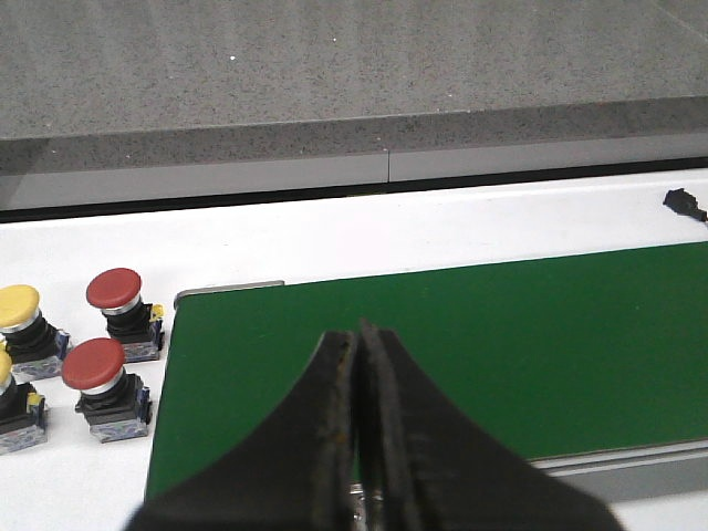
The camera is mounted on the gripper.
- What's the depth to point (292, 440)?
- approx. 7.2 cm
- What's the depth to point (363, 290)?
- approx. 39.1 cm
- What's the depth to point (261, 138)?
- approx. 52.4 cm
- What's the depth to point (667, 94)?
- approx. 53.2 cm
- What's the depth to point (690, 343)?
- approx. 34.5 cm
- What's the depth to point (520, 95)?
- approx. 53.8 cm
